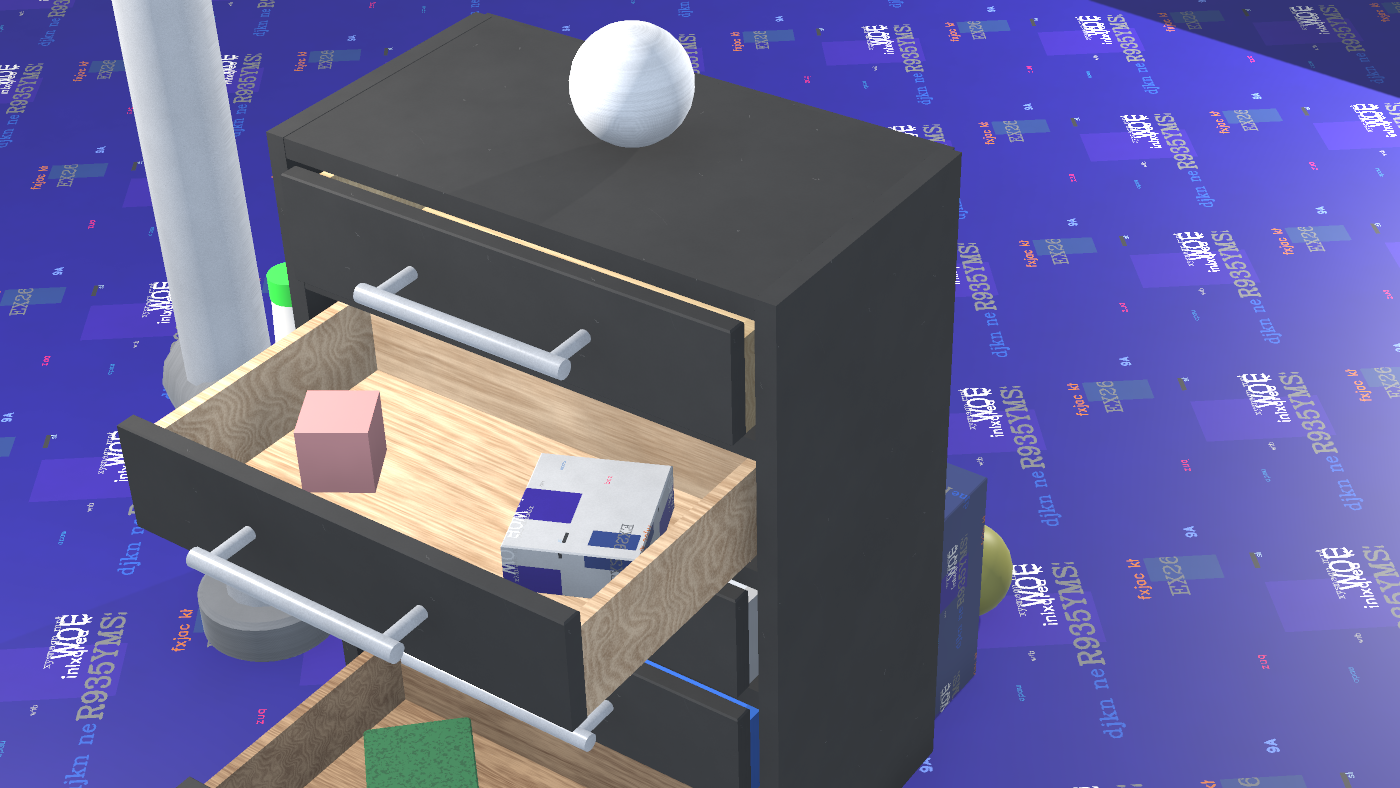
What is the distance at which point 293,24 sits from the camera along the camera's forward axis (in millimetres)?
2350

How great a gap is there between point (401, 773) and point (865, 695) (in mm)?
286

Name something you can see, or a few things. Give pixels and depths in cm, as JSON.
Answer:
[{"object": "cube", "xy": [340, 441], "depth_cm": 120.8}]

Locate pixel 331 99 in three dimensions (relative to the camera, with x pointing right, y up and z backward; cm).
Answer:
(-20.6, 16.5, -125.5)

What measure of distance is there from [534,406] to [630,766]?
0.794 feet

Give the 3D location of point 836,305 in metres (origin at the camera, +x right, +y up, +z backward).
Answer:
(0.068, 0.044, -1.120)

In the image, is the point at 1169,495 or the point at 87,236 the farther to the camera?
the point at 87,236

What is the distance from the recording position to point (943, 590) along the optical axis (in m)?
1.397

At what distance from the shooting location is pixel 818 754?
4.192ft

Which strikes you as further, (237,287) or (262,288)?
(262,288)

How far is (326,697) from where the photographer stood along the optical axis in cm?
138.7

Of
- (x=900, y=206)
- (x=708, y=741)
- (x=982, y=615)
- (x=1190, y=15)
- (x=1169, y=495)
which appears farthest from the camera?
(x=1190, y=15)

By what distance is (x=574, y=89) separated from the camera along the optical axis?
1175 mm

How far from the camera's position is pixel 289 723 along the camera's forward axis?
4.480 ft

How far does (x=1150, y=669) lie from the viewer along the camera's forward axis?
1.491 m

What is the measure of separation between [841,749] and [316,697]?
32.9cm

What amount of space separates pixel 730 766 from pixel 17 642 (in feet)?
1.874

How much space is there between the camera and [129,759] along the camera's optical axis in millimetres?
1443
